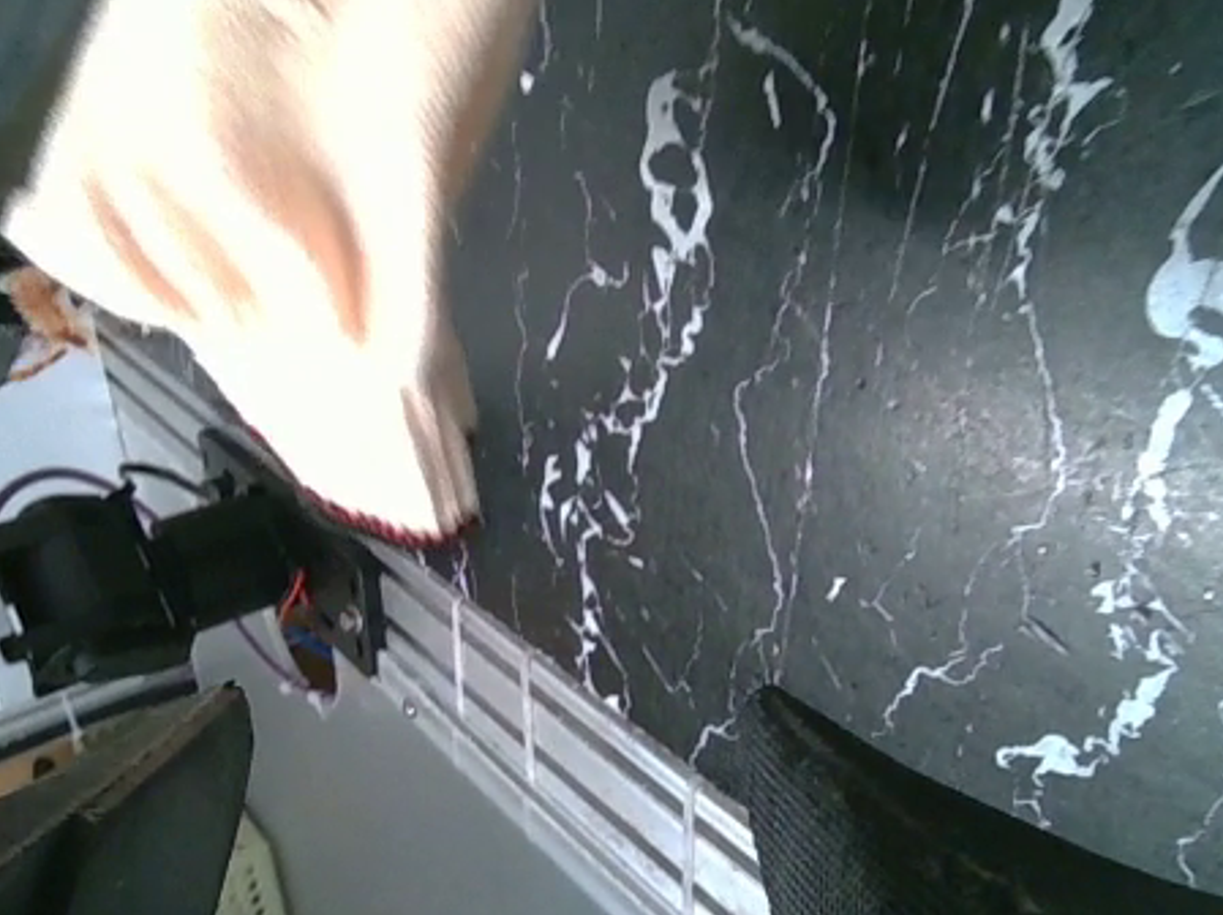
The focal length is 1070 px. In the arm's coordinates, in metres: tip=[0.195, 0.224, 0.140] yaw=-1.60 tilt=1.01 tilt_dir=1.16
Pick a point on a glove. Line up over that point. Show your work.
Glove: pixel (295, 148)
Going straight down, the gripper lands at: (1035, 482)
Error right in the picture ≈ -0.053 m
Error up in the picture ≈ 0.066 m
Picture right, in the arm's axes = (cos(yaw), sin(yaw)) = (cos(-1.60), sin(-1.60)) = (-0.029, -1.000)
Picture up, in the arm's axes = (-sin(yaw), cos(yaw)) = (1.000, -0.029)
Move = error right × picture right + error up × picture up = -0.053 × (-0.029, -1.000) + 0.066 × (1.000, -0.029) = (0.068, 0.051) m
Target = tip + move = (0.195, 0.224) + (0.068, 0.051) = (0.263, 0.275) m
Distance to move = √(0.068² + 0.051²) = 0.085 m
Lined up already (within 0.02 m)? 0.085 ≥ 0.02, so no
